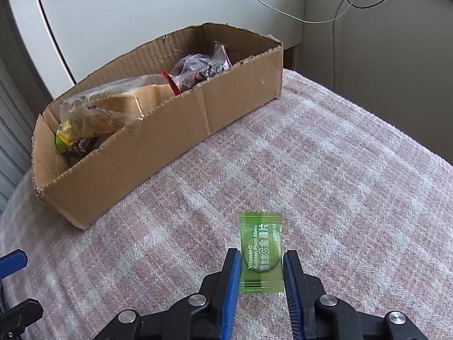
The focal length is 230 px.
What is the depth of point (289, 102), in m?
0.230
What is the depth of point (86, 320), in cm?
12.1
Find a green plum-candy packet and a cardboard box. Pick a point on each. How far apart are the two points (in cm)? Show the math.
Green plum-candy packet: at (261, 229), depth ~ 13.0 cm
Cardboard box: at (84, 190), depth ~ 13.5 cm
Offset in the image plane ~ 13.3 cm
Depth offset = 13.5 - 13.0 = 0.5 cm
Straight-line distance = sqrt(offset in the image plane**2 + depth offset**2) = sqrt(13.3**2 + 0.5**2) = 13.3 cm
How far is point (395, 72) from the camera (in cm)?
45.3
